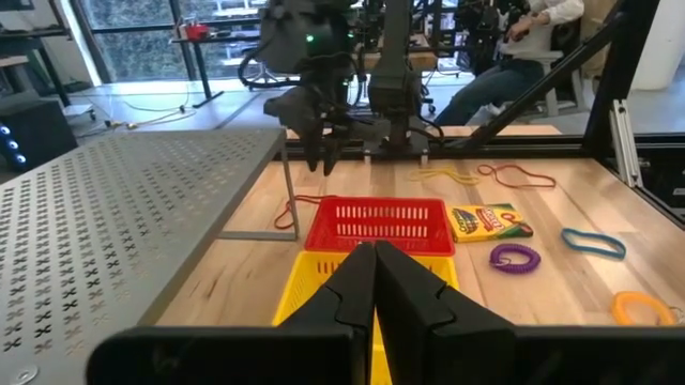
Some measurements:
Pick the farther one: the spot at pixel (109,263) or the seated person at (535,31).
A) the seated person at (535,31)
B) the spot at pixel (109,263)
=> A
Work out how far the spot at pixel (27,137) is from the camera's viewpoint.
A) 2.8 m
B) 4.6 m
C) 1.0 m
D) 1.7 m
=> A
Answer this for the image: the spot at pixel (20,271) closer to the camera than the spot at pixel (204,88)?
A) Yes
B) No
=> A
